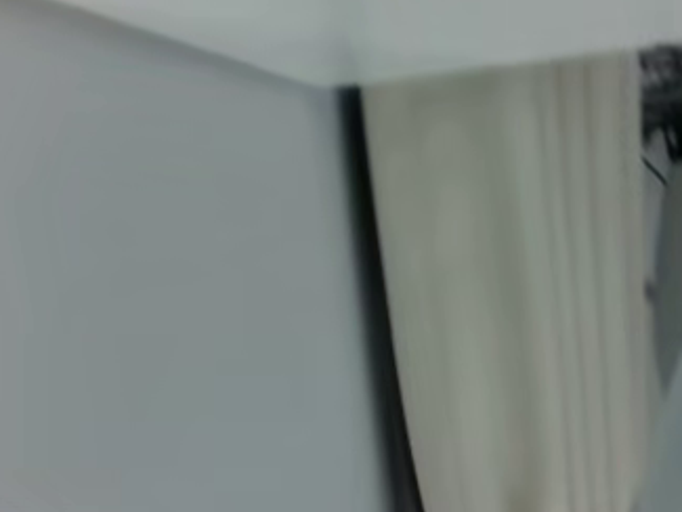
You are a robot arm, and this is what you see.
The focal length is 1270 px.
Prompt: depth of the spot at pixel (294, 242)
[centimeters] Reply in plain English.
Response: I'd say 71.7 centimeters.

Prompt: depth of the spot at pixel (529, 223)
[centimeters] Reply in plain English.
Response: I'd say 80.9 centimeters.

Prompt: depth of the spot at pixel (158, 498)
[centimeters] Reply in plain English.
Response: I'd say 53.2 centimeters.

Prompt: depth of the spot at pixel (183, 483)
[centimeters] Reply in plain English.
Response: I'd say 55.5 centimeters.

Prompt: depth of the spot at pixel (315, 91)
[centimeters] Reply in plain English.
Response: I'd say 76.5 centimeters.

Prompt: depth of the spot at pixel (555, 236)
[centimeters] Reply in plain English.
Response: I'd say 81.3 centimeters.

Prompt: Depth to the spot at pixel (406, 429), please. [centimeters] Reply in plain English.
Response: Its depth is about 85.2 centimeters.

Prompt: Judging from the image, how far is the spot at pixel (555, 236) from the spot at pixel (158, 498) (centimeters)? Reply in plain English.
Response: I get 37.1 centimeters.

